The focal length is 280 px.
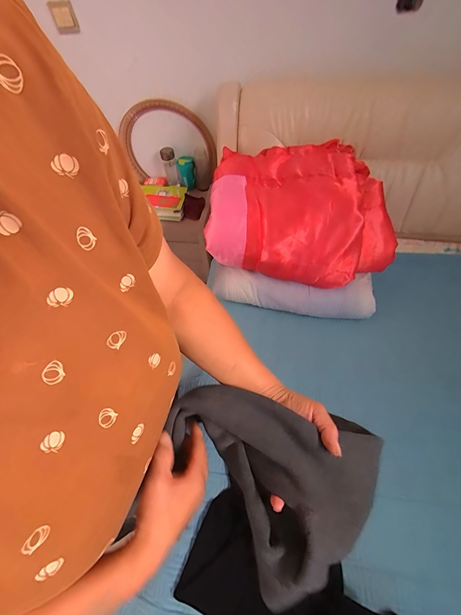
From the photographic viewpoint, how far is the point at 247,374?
399mm

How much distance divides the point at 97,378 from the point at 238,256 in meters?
0.724

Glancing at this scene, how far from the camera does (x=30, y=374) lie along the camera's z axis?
0.586 feet

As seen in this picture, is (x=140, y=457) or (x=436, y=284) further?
(x=436, y=284)

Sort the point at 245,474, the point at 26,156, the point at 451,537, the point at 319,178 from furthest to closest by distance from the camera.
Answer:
the point at 319,178
the point at 451,537
the point at 245,474
the point at 26,156

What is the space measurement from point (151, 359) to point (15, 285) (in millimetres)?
126

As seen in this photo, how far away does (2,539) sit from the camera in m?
0.168

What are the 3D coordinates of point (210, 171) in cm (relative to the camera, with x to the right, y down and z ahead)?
(-9.9, -67.6, 139.7)

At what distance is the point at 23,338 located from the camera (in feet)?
0.572

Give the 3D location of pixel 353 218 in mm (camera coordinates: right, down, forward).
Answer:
(352, -255, 805)

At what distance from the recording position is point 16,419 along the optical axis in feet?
0.572

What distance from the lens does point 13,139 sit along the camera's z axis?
0.157m

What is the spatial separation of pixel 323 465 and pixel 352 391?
114.2 centimetres

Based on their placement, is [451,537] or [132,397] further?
[451,537]

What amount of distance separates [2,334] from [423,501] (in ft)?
3.223

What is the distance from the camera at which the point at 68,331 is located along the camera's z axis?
19.7 cm

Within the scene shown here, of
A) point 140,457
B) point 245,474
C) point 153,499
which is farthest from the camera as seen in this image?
point 245,474

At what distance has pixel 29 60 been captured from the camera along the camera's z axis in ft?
0.503

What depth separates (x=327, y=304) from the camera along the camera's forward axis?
89.9 centimetres

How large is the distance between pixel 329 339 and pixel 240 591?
1.041m

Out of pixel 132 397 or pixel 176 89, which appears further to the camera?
pixel 176 89

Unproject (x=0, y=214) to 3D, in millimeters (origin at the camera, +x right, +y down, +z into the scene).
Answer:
(-124, -50, 151)

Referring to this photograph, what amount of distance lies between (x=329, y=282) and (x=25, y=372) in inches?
32.44
